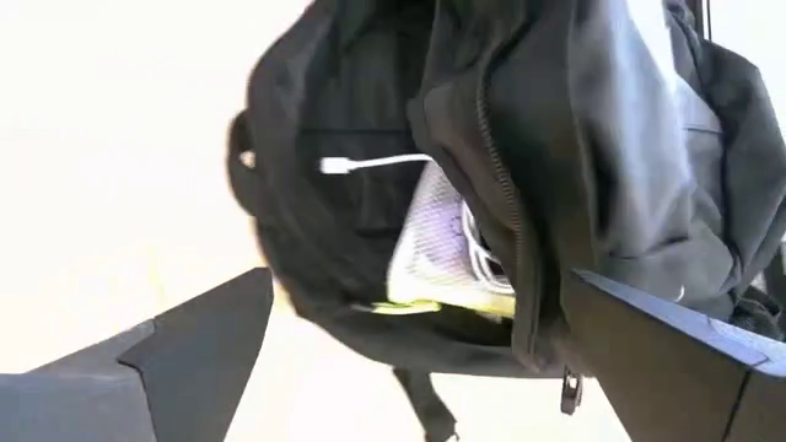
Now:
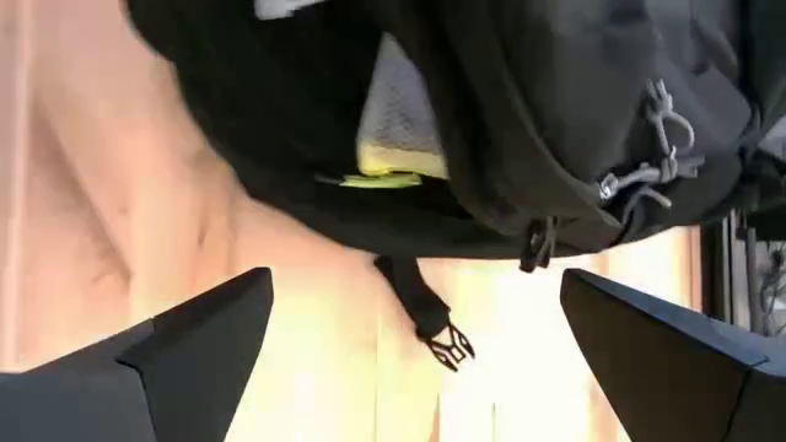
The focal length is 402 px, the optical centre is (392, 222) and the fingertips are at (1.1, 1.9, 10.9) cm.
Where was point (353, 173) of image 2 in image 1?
[383, 301]
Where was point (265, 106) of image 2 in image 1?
[319, 245]
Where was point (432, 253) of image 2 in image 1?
[445, 370]
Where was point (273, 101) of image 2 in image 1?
[325, 242]
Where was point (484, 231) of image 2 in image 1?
[492, 354]
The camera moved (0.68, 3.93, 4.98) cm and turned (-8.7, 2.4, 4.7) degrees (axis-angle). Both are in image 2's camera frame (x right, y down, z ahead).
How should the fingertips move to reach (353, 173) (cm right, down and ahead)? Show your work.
Match in image 1: (383, 301)
Lens distortion: small
With the camera's turn undone = (383, 301) rotated by (8.7, -2.4, -4.7) degrees = (370, 240)
Parallax in y = 240 - 173 = 67 px
Pixels from centre = 240 - 222 = 18 px
Depth = (focal length * move down - pixels from centre * move ahead) / parallax = (402 * 3.93 - 18 * 4.98) / 67 = (1579.86 - 89.64) / 67 = 1490.22 / 67 = 22.2 cm
Right of the camera = (x - centre x) * depth / focal length = (353 - 392) * 22.2 / 402 = -2.2 cm
Down from the camera = (y - centre y) * depth / focal length = (173 - 222) * 22.2 / 402 = -2.7 cm
Offset = (right, down, depth) - fingertips = (-2.2, -2.7, 22.2) - (1.1, 1.9, 10.9) = (-3.3, -4.6, 11.3) cm
Would closing now pinch that exact spot? no
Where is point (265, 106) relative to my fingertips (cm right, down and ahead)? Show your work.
Match in image 1: (319, 245)
Lens distortion: small
With the camera's turn undone = (319, 245) rotated by (8.7, -2.4, -4.7) degrees = (301, 190)
Parallax in y = 190 - 106 = 84 px
Pixels from centre = 190 - 222 = -32 px
Depth = (focal length * move down - pixels from centre * move ahead) / parallax = (402 * 3.93 - (-32) * 4.98) / 84 = (1579.86 - (-159.36)) / 84 = 1739.22 / 84 = 20.7 cm
Right of the camera = (x - centre x) * depth / focal length = (265 - 392) * 20.7 / 402 = -6.5 cm
Down from the camera = (y - centre y) * depth / focal length = (106 - 222) * 20.7 / 402 = -6.0 cm
Offset = (right, down, depth) - fingertips = (-6.5, -6.0, 20.7) - (1.1, 1.9, 10.9) = (-7.6, -7.9, 9.8) cm
Would closing now pinch that exact spot? no
